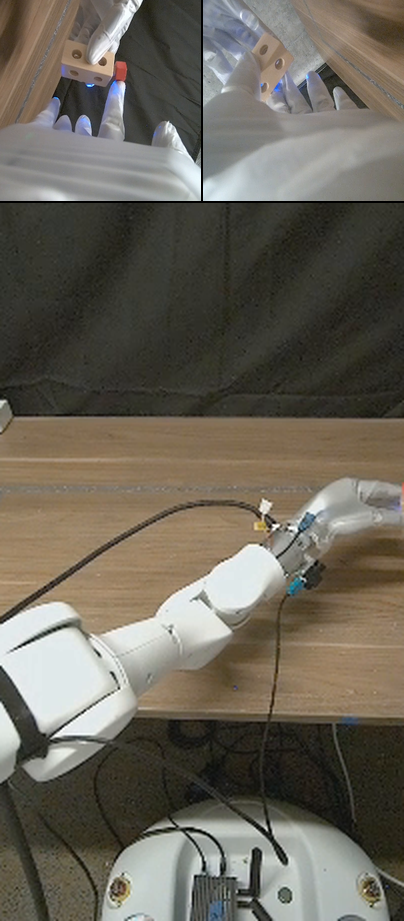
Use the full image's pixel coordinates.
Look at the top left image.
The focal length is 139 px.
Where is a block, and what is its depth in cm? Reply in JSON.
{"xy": [86, 64], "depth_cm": 13.9}
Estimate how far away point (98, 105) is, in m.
0.67
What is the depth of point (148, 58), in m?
0.71
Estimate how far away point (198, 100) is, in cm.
75.3
